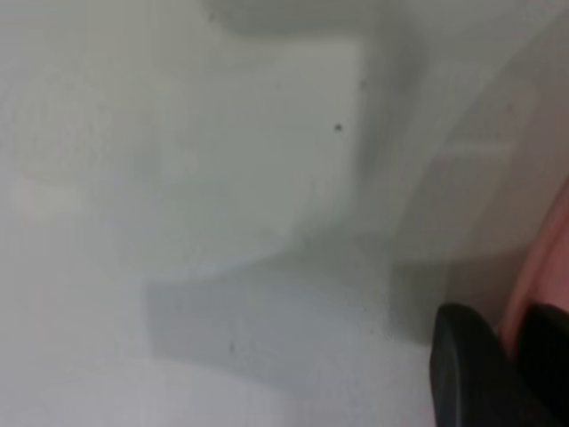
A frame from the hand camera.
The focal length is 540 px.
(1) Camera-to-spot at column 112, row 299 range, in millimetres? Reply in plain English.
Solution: 137 millimeters from the camera.
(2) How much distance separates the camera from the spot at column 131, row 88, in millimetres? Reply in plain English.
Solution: The camera is 121 millimeters from the spot at column 131, row 88.
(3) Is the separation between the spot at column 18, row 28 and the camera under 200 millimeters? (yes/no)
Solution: Yes
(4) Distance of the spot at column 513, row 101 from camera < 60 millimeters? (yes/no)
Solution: No
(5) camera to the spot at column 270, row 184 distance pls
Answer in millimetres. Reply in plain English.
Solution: Around 125 millimeters.
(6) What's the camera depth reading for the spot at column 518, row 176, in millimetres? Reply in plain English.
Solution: Around 119 millimeters.
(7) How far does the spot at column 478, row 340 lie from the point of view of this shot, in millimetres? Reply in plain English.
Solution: Somewhere near 108 millimeters.
